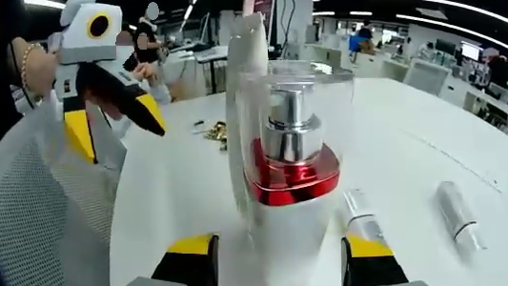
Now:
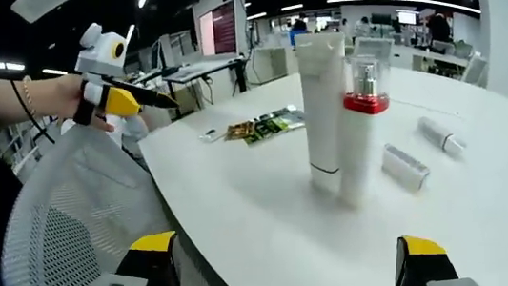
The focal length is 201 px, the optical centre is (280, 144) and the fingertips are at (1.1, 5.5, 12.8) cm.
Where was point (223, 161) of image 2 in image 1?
[185, 161]
